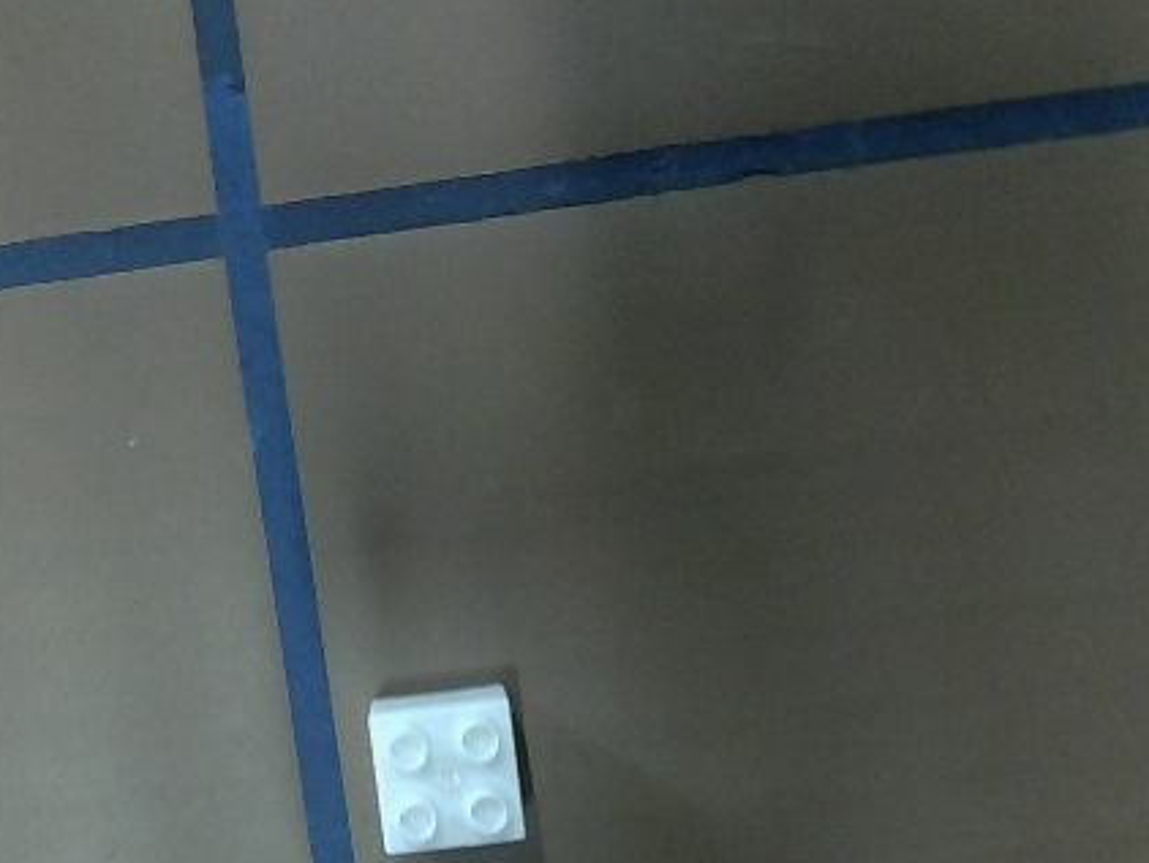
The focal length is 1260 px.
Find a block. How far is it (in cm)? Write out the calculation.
Location: (445, 744)
Opposite edges: (438, 694), (456, 848)
Apparent size = √((456 − 438)² + (848 − 694)²) = 155 px
True size ≈ 3.6 cm
Distance = focal length × true size / apparent size = 1260 × 3.6 / 155 = 29.3 cm
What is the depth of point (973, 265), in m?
0.291
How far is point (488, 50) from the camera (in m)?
0.289
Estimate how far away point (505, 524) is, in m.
0.300
